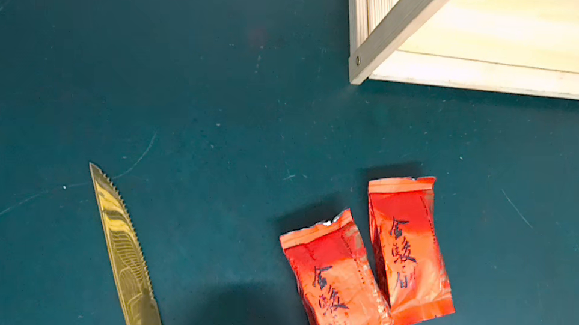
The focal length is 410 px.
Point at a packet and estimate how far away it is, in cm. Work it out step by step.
Pixel: (324, 250)
Edges: (305, 307), (374, 280)
Span in pixels = √((374 − 305)² + (307 − 280)²) = 74 px
Actual span ≈ 5.0 cm
Distance from the camera = focal length × actual span ÷ span in pixels = 410 × 5.0 ÷ 74 = 27.7 cm
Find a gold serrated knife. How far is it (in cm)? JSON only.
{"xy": [128, 263], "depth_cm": 25.6}
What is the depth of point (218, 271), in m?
0.274
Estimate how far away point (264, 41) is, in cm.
29.6
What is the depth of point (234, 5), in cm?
29.0
